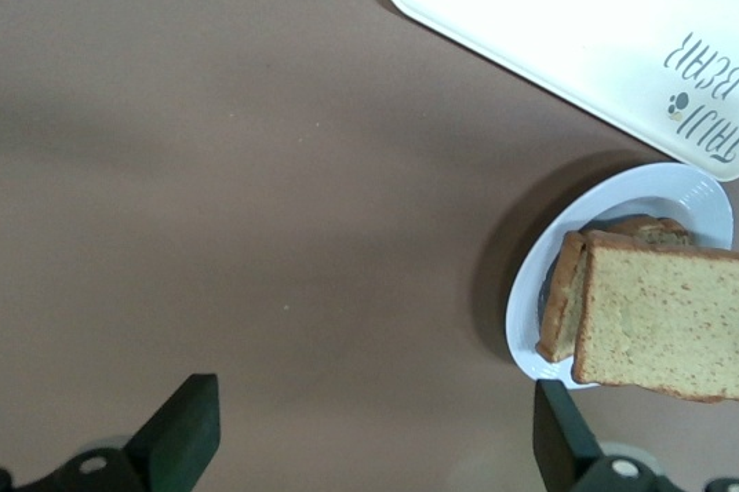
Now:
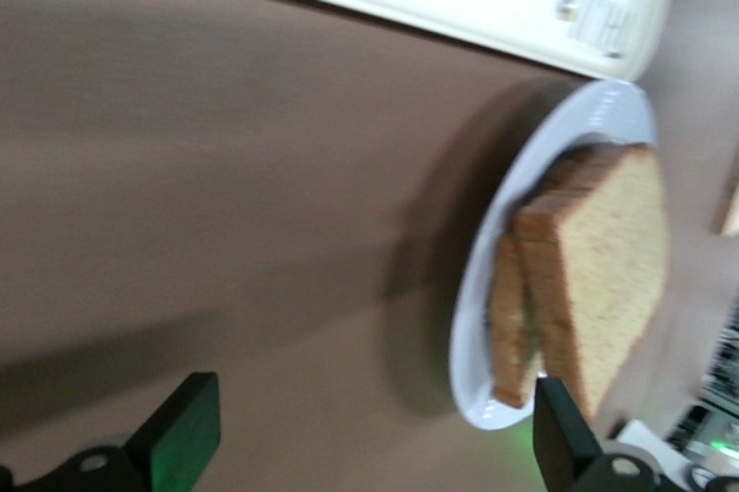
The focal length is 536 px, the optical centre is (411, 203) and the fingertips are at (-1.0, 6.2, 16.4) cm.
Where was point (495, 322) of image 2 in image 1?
[552, 290]
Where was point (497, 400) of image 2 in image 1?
[538, 353]
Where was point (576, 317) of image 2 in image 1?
[593, 310]
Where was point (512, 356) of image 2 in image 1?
[555, 318]
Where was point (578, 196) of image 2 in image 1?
[636, 246]
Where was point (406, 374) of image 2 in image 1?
[483, 310]
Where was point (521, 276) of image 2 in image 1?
[575, 262]
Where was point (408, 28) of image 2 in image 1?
[530, 83]
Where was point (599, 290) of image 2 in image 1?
[629, 314]
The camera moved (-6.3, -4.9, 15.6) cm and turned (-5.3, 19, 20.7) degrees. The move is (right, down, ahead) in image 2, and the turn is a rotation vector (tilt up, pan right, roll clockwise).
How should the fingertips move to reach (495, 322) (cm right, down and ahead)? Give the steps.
Same point in image 1: (552, 290)
Lens distortion: small
Corrected for the turn = (552, 290) rotated by (5.3, -19, -20.7) degrees = (386, 216)
Shift in x = 386 − 495 = -109 px
Pixels from centre = 386 − 411 = -25 px
Depth = (focal length × move right − pixels from centre × move ahead) ÷ shift = (536 × (-6.3) − (-25) × 15.6) ÷ (-109) = (-3376.8 − (-390)) ÷ (-109) = -2986.8 ÷ (-109) = 27.4 cm
Right of the camera = (x − centre x) × depth ÷ focal length = (495 − 411) × 27.4 ÷ 536 = 4.3 cm
Down from the camera = (y − centre y) × depth ÷ focal length = (322 − 203) × 27.4 ÷ 536 = 6.1 cm
From the fingertips = (right, down, depth) − fingertips = (4.3, 6.1, 27.4) − (-1.0, 6.2, 16.4) = (5.3, -0.1, 11.0) cm
Between the fingers? no
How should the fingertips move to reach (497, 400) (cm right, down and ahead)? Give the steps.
Same point in image 1: (538, 353)
Lens distortion: small
Corrected for the turn = (538, 353) rotated by (5.3, -19, -20.7) degrees = (394, 277)
Shift in y = 277 − 400 = -123 px
Pixels from centre = 277 − 203 = 74 px
Depth = (focal length × move down − pixels from centre × move ahead) ÷ shift = (536 × (-4.9) − 74 × 15.6) ÷ (-123) = (-2626.4 − 1154.4) ÷ (-123) = -3780.8 ÷ (-123) = 30.7 cm
Right of the camera = (x − centre x) × depth ÷ focal length = (497 − 411) × 30.7 ÷ 536 = 4.9 cm
Down from the camera = (y − centre y) × depth ÷ focal length = (400 − 203) × 30.7 ÷ 536 = 11.3 cm
From the fingertips = (right, down, depth) − fingertips = (4.9, 11.3, 30.7) − (-1.0, 6.2, 16.4) = (5.9, 5.1, 14.3) cm
Between the fingers? no
